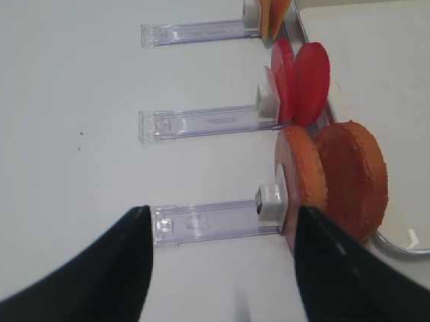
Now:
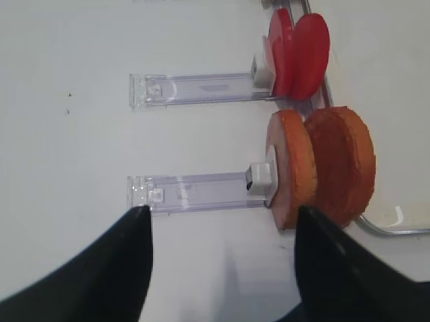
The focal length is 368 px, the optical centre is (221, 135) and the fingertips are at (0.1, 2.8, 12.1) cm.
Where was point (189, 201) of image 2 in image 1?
[199, 230]
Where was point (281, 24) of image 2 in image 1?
[281, 52]
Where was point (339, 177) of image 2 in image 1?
[351, 189]
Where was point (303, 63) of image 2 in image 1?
[305, 87]
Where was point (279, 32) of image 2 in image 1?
[280, 60]
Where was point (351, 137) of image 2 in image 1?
[359, 145]
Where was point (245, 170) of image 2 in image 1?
[255, 194]
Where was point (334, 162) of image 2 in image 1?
[345, 175]
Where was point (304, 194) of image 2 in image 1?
[315, 204]
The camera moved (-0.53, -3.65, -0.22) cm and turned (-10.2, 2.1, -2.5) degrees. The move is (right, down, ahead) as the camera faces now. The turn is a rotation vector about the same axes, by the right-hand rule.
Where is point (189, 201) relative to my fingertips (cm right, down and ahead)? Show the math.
Same point in image 1: (199, 230)
Lens distortion: small
Without the rotation = (199, 230) rotated by (10.2, -2.1, 2.5) degrees = (184, 161)
Shift in y = 161 - 201 = -40 px
Pixels from centre = 161 - 135 = 26 px
Depth = (focal length · move down - pixels from centre · move ahead) / shift = (368 · (-3.65) - 26 · (-0.22)) / (-40) = (-1343.2 - (-5.72)) / (-40) = -1337.48 / (-40) = 33.4 cm
Right of the camera = (x - centre x) · depth / focal length = (189 - 221) · 33.4 / 368 = -2.9 cm
Down from the camera = (y - centre y) · depth / focal length = (201 - 135) · 33.4 / 368 = 6.0 cm
From the fingertips = (right, down, depth) - fingertips = (-2.9, 6.0, 33.4) - (0.1, 2.8, 12.1) = (-3.0, 3.2, 21.3) cm
If I closed now, would that point be between the fingertips? no
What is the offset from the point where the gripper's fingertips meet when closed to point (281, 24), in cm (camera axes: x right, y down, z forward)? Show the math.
Same point in image 1: (281, 52)
Lens distortion: small
Without the rotation = (281, 52) rotated by (10.2, -2.1, 2.5) degrees = (275, -17)
Shift in y = -17 - 24 = -41 px
Pixels from centre = -17 - 135 = -152 px
Depth = (focal length · move down - pixels from centre · move ahead) / shift = (368 · (-3.65) - (-152) · (-0.22)) / (-41) = (-1343.2 - 33.44) / (-41) = -1376.64 / (-41) = 33.6 cm
Right of the camera = (x - centre x) · depth / focal length = (281 - 221) · 33.6 / 368 = 5.5 cm
Down from the camera = (y - centre y) · depth / focal length = (24 - 135) · 33.6 / 368 = -10.1 cm
From the fingertips = (right, down, depth) - fingertips = (5.5, -10.1, 33.6) - (0.1, 2.8, 12.1) = (5.4, -12.9, 21.5) cm
If I closed now, would that point be between the fingertips? no
